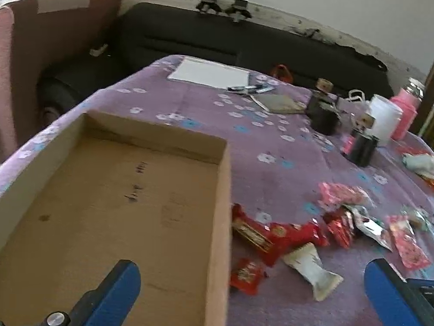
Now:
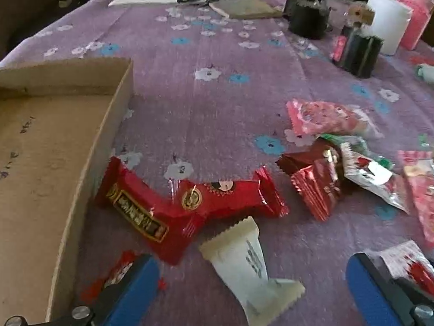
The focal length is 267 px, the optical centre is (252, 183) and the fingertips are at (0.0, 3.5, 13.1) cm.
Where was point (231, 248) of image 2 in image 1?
[303, 257]
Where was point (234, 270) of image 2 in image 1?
[307, 267]
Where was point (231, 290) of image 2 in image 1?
[305, 277]
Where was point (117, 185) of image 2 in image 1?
[239, 219]
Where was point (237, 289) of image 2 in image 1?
[309, 276]
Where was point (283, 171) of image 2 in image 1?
[324, 221]
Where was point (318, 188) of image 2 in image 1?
[343, 232]
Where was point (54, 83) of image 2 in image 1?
[162, 142]
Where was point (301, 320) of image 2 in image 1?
[339, 299]
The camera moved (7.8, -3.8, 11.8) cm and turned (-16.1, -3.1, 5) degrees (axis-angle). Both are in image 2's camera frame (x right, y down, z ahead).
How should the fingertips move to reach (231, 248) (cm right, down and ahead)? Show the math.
Match in image 1: (303, 257)
Lens distortion: small
With the camera's turn undone = (303, 257) rotated by (16.1, 3.1, -5) degrees = (319, 175)
Parallax in x = 319 - 231 = 88 px
Pixels from centre = 319 - 252 = 67 px
Depth = (focal length × move right - pixels from centre × move ahead) / parallax = (267 × 7.8 - 67 × 11.8) / 88 = (2082.6 - 790.6) / 88 = 1292 / 88 = 14.7 cm
Right of the camera = (x - centre x) × depth / focal length = (231 - 252) × 14.7 / 267 = -1.2 cm
Down from the camera = (y - centre y) × depth / focal length = (248 - 183) × 14.7 / 267 = 3.6 cm
From the fingertips = (right, down, depth) - fingertips = (-1.2, 3.6, 14.7) - (0.0, 3.5, 13.1) = (-1.2, 0.1, 1.6) cm
Between the fingers? no
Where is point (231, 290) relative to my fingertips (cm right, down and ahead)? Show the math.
Match in image 1: (305, 277)
Lens distortion: small
With the camera's turn undone = (305, 277) rotated by (16.1, 3.1, -5) degrees = (322, 194)
Parallax in y = 194 - 290 = -96 px
Pixels from centre = 194 - 183 = 11 px
Depth = (focal length × move down - pixels from centre × move ahead) / parallax = (267 × (-3.8) - 11 × 11.8) / (-96) = (-1014.6 - 129.8) / (-96) = -1144.4 / (-96) = 11.9 cm
Right of the camera ≈ -1.0 cm
Down from the camera ≈ 5.0 cm
From the fingertips = (right, down, depth) - fingertips = (-1.0, 5.0, 11.9) - (0.0, 3.5, 13.1) = (-1.0, 1.5, -1.2) cm
Between the fingers? maybe
